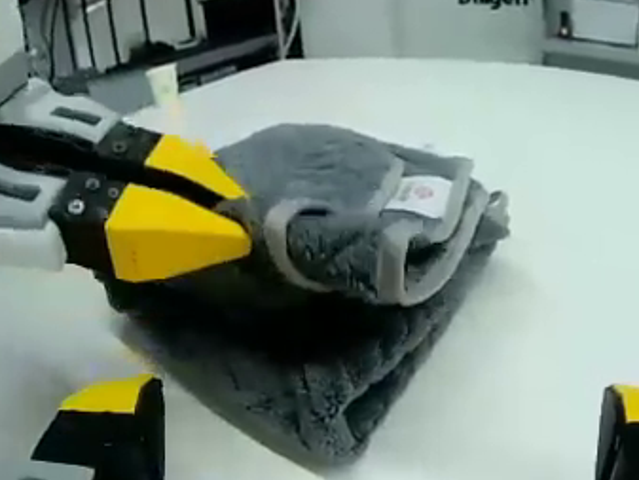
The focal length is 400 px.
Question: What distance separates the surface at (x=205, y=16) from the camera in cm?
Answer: about 336.2 cm

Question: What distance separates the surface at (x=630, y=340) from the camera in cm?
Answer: about 15.5 cm

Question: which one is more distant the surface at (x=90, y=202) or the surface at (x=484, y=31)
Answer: the surface at (x=484, y=31)

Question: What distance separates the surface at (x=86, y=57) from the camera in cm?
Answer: about 521.2 cm

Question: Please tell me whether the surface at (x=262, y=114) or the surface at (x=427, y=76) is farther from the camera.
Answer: the surface at (x=427, y=76)

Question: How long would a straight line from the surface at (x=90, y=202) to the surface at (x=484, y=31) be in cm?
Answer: about 261.8 cm

